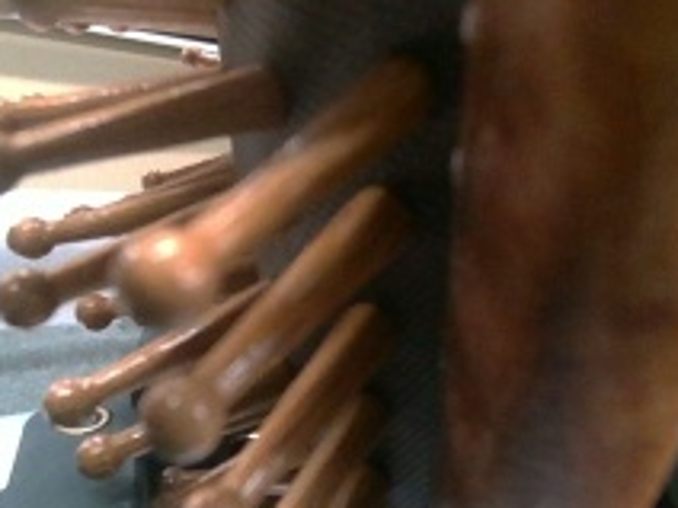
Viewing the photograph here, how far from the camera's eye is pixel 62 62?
53.01 inches

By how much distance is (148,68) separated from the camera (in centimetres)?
145.6

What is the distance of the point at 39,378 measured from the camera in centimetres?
138.2

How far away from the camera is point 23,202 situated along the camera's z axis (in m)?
1.497
